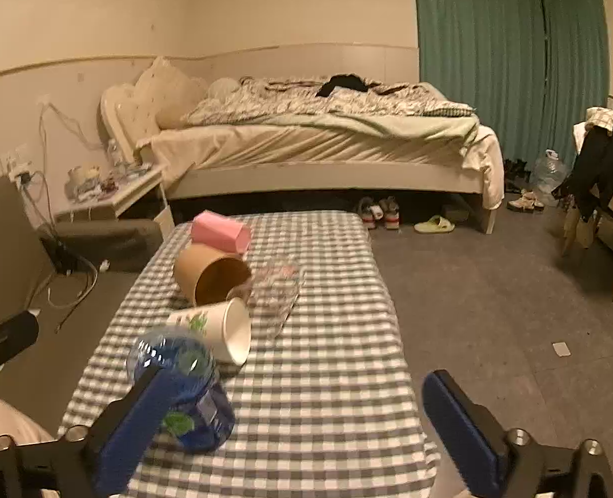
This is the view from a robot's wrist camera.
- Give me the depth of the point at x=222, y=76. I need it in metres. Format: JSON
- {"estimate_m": 2.55}
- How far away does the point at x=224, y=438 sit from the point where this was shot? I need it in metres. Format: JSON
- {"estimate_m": 0.24}
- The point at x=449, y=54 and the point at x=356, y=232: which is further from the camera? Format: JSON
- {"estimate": "point at x=449, y=54"}
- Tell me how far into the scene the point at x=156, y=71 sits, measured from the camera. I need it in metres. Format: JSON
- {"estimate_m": 1.72}
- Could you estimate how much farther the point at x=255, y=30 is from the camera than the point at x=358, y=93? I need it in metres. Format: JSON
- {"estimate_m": 0.53}
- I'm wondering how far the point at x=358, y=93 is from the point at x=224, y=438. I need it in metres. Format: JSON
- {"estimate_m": 1.99}
